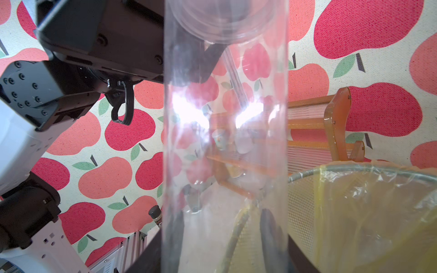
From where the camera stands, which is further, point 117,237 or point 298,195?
point 117,237

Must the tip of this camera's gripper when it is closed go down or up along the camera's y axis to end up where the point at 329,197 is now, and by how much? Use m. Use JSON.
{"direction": "down", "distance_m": 0.024}

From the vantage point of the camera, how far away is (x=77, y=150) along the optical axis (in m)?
0.57

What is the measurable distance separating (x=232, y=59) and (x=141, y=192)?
769mm

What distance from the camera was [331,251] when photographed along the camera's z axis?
20.3 centimetres

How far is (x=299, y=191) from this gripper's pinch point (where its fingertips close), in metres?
0.15

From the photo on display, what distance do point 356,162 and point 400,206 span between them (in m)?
0.05

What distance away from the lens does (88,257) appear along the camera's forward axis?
2.132 ft

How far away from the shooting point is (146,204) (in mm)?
703

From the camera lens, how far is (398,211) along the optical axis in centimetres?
15.4

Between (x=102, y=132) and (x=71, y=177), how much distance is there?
19.3 cm

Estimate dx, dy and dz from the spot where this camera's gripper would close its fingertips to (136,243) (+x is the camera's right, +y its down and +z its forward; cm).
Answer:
(-34.9, 38.6, 54.1)

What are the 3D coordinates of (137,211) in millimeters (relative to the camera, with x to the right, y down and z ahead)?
(-372, 336, 693)

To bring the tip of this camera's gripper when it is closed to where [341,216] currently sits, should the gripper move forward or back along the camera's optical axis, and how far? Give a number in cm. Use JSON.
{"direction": "forward", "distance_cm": 8.9}

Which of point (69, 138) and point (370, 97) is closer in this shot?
point (370, 97)

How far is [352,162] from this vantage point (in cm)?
18.1

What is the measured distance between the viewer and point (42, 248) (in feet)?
0.85

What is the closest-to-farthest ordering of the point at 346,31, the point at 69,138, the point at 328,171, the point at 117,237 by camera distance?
the point at 328,171 → the point at 346,31 → the point at 69,138 → the point at 117,237

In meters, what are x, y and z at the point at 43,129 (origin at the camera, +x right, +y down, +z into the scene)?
(-0.201, -0.002, 0.174)

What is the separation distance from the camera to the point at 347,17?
35.0cm

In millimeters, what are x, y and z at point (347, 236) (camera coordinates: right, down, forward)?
(157, 119, 187)

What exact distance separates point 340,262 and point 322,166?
12.3cm

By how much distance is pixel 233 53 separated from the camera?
0.228 ft

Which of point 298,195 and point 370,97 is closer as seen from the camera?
point 298,195

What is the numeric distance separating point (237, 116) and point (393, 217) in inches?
8.39

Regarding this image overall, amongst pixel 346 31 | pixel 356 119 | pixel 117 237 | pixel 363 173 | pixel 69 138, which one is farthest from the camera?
pixel 117 237
